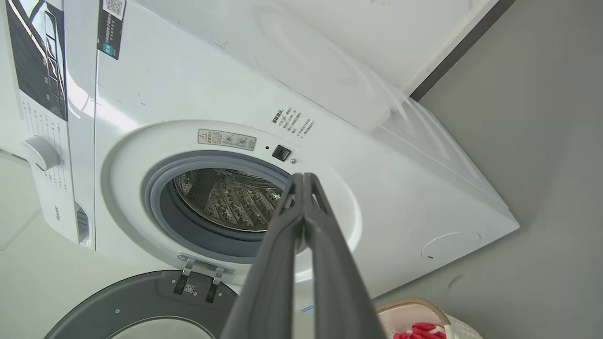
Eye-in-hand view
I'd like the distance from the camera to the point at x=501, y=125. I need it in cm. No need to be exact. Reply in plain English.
Estimated at 56 cm.
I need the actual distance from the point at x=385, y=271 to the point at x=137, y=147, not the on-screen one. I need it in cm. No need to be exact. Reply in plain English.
Estimated: 55 cm.
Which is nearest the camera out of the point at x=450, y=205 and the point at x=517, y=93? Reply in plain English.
The point at x=450, y=205, it seems.
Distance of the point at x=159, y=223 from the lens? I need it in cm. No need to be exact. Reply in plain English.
47 cm or so.
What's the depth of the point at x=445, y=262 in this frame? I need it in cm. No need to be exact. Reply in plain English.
The camera is 50 cm from the point at x=445, y=262.
